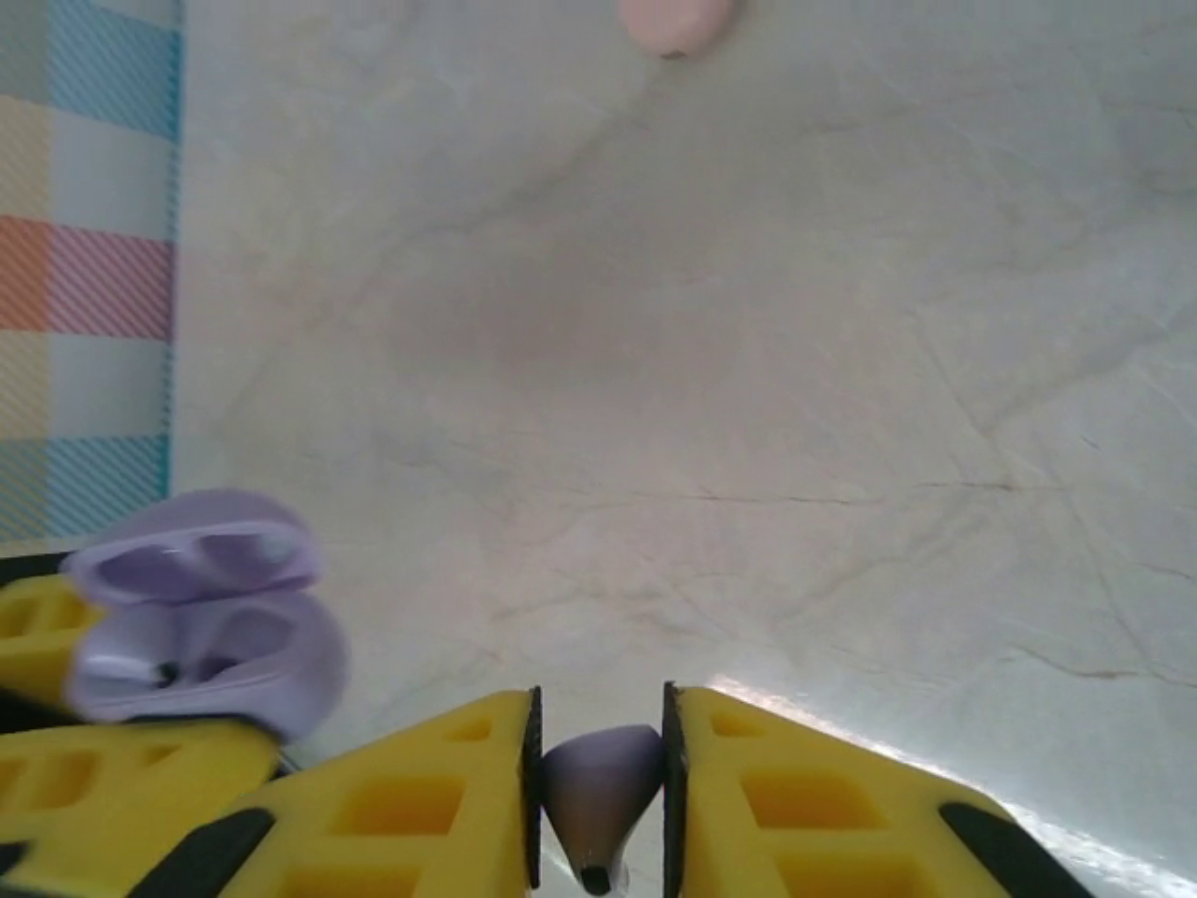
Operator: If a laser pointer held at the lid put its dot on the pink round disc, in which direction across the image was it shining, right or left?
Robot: right
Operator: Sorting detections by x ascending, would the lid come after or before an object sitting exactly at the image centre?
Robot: before
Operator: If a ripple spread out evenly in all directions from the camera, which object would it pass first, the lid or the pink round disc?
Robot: the lid
